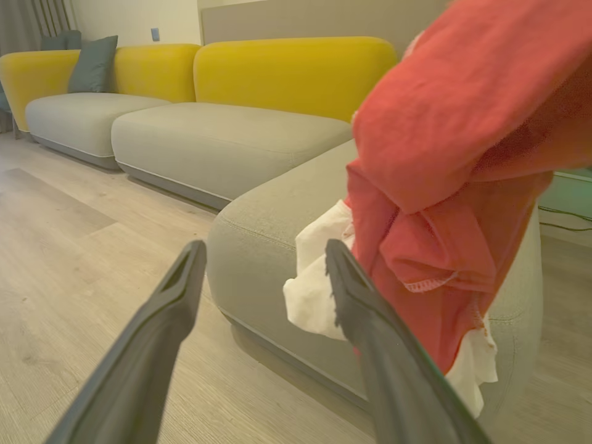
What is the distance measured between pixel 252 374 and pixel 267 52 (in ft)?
4.710

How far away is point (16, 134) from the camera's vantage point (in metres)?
2.371

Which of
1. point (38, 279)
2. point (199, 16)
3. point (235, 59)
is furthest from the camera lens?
point (199, 16)

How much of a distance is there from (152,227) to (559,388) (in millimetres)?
1313

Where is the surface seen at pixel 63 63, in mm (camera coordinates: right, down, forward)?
(-1855, -1272, 2179)

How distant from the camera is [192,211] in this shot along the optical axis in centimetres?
130.3

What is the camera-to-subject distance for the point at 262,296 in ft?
1.877

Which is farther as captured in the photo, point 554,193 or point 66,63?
point 66,63

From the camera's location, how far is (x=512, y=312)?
15.63 inches

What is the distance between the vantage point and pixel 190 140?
3.918 ft

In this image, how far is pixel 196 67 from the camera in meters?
1.798

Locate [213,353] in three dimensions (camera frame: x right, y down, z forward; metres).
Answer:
(-0.199, 0.314, 0.711)

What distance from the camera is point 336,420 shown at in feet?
1.972

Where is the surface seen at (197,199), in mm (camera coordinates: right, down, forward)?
(-443, -101, 1310)

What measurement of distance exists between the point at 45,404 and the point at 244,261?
51.7 cm

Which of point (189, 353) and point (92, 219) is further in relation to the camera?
point (92, 219)

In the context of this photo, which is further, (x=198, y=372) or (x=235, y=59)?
(x=235, y=59)

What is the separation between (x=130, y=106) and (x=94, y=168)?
45.2cm

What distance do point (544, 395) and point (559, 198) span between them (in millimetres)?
1088

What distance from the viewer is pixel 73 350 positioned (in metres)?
0.686

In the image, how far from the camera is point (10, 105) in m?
2.143

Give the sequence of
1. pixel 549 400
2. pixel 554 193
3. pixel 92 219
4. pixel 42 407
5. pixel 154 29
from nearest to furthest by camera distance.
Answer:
pixel 42 407 → pixel 549 400 → pixel 92 219 → pixel 554 193 → pixel 154 29

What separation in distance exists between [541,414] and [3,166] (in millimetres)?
2734
